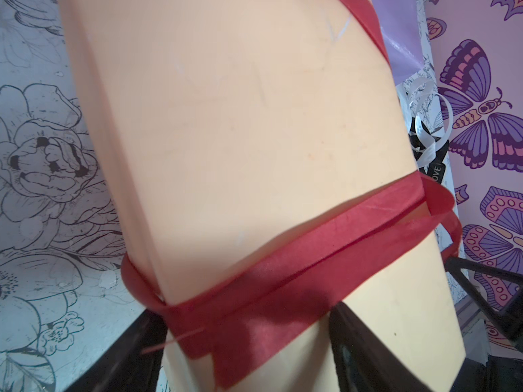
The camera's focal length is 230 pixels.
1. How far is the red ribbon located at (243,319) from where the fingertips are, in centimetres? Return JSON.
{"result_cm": 2.6}
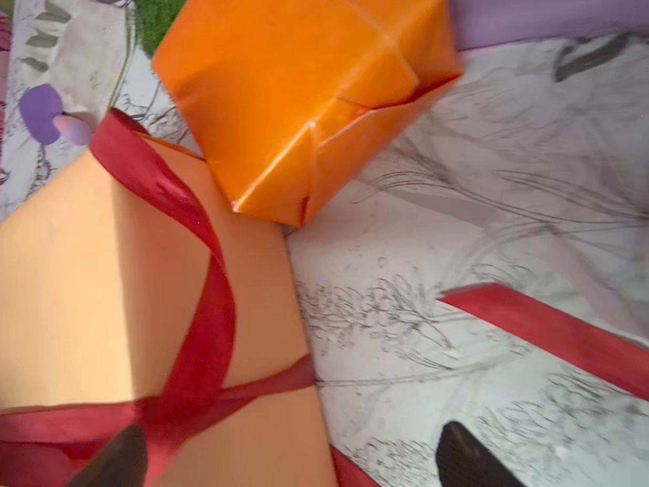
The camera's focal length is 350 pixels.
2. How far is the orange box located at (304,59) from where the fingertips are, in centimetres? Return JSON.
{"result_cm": 15.6}
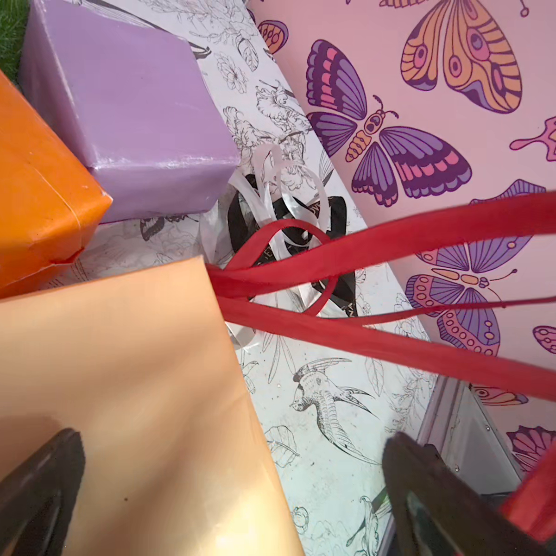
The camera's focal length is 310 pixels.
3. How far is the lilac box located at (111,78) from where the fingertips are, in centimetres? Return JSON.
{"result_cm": 23.8}
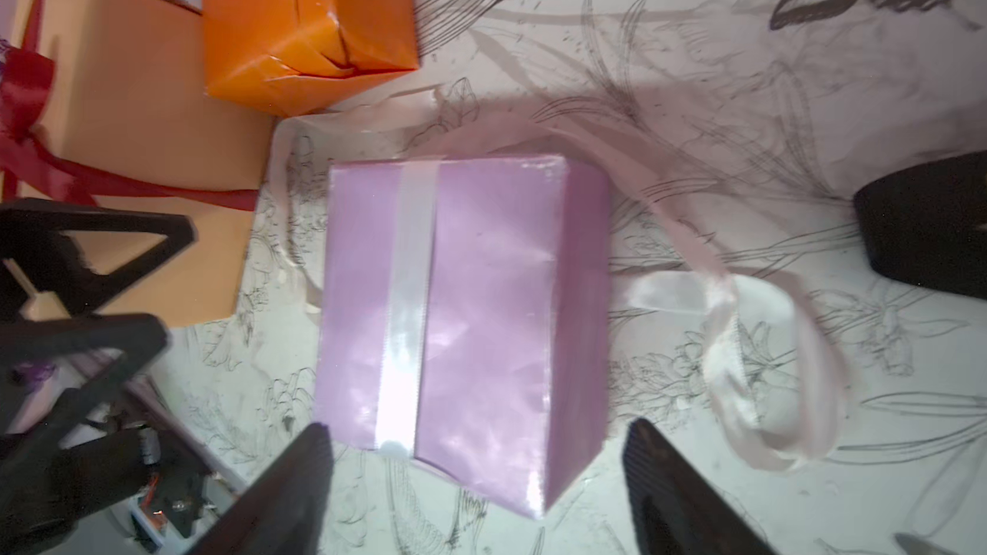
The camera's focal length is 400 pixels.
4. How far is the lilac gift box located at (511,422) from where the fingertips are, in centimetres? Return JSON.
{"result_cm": 6.6}
